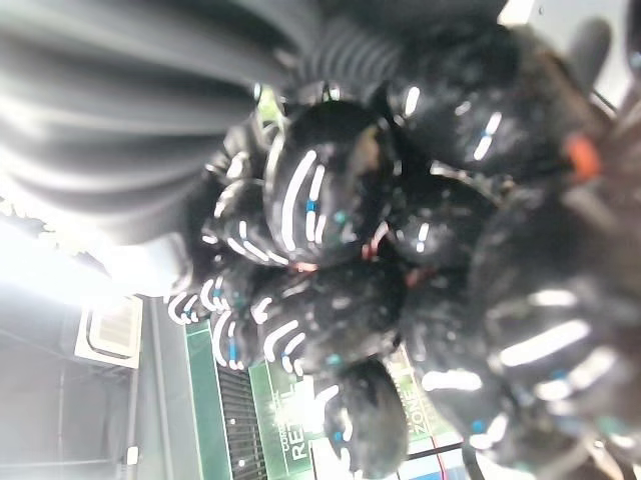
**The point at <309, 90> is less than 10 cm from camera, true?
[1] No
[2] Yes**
2

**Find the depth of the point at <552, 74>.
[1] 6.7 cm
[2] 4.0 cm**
2

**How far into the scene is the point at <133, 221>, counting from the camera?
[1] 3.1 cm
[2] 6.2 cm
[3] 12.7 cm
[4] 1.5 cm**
2

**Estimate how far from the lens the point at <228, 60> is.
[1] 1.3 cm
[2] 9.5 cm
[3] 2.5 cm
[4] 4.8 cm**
4

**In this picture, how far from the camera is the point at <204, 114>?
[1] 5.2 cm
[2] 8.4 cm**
1

